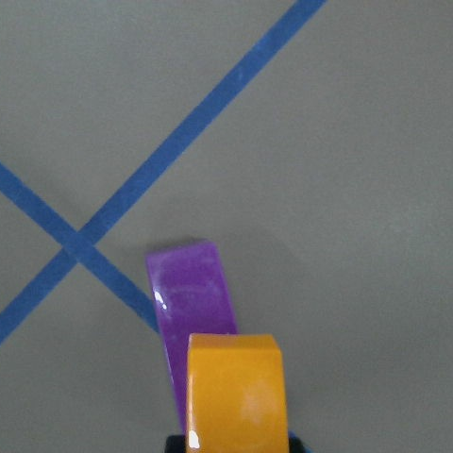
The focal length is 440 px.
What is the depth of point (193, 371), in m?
0.140
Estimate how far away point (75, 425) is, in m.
0.208
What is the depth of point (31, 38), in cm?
19.6
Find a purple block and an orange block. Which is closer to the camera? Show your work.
Purple block: at (192, 302), depth ≈ 18.3 cm
Orange block: at (236, 386), depth ≈ 13.8 cm
Depths: 13.8 < 18.3
Closer: orange block
